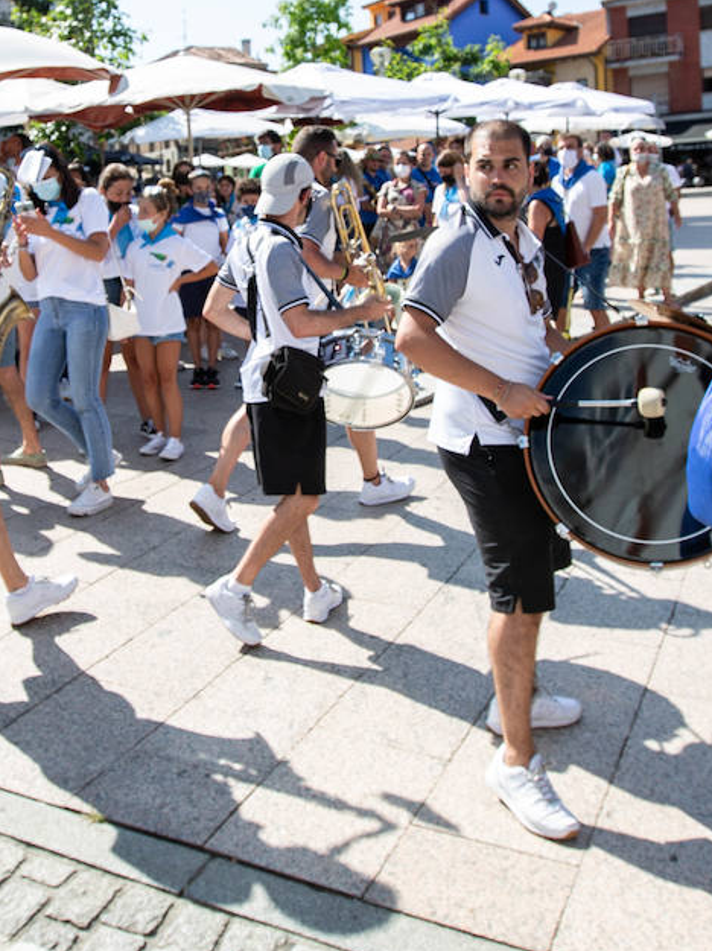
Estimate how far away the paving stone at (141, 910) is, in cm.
270.9
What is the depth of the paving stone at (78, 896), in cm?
276.2
